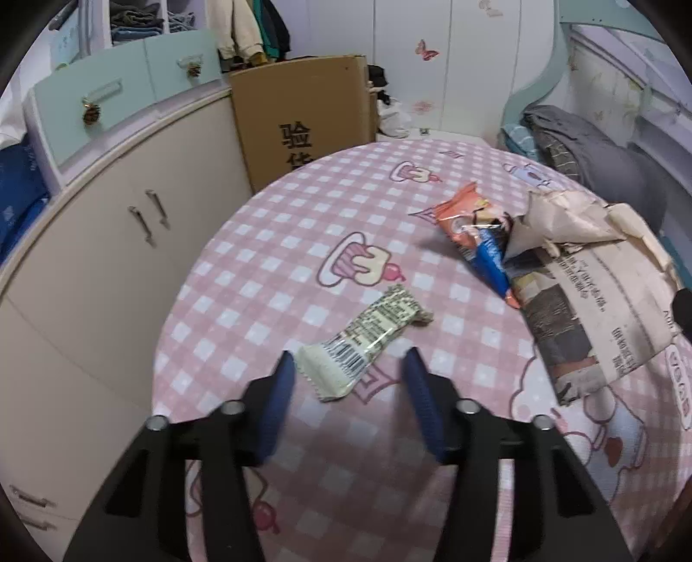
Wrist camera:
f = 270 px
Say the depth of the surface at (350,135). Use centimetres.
Roughly 78.9 centimetres.

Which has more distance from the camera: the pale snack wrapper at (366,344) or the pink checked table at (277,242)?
The pink checked table, by depth.

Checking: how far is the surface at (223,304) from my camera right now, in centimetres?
Maybe 15.5 centimetres.

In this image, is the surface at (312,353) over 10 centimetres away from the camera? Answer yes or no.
yes

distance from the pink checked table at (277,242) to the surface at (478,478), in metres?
Roughly 0.184 metres in a straight line.

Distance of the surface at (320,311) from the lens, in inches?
It's 5.8 inches away.

